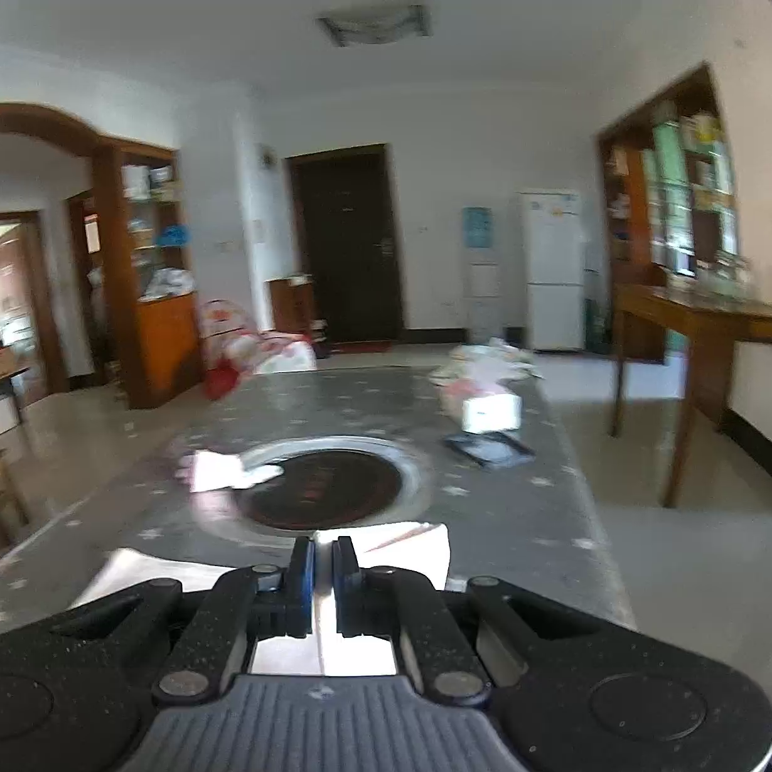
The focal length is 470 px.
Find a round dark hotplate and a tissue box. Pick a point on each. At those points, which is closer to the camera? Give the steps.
Round dark hotplate: at (322, 488), depth ≈ 62.0 cm
Tissue box: at (486, 409), depth ≈ 68.7 cm
Depths: 62.0 < 68.7
Answer: round dark hotplate
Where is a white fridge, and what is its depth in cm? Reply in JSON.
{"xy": [552, 213], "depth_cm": 328.7}
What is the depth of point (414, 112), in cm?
362.5
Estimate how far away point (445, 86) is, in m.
3.427
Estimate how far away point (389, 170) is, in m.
3.959
